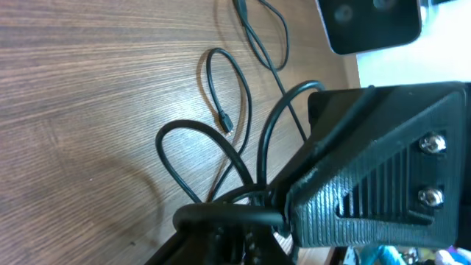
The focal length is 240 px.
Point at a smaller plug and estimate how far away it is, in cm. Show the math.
Position in the image: (224, 120)
Edge pixels: (219, 113), (231, 131)
Apparent size = √((231 − 219)² + (131 − 113)²) = 22 px
True size ≈ 2.9 cm
Depth = focal length × true size / apparent size = 240 × 2.9 / 22 = 31.6 cm
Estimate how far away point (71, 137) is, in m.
0.175
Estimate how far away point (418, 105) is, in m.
0.084
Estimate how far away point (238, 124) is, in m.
0.332
